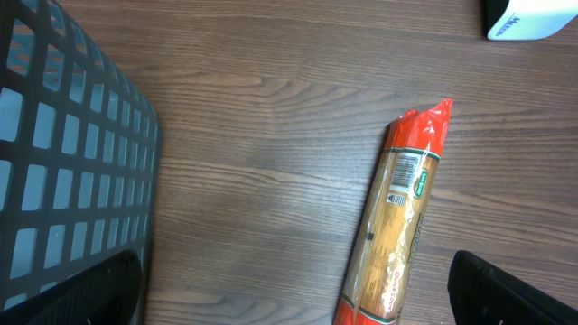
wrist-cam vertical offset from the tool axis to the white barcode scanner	up by 0.074m
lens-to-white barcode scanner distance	0.353m
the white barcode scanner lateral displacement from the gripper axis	right by 0.280m
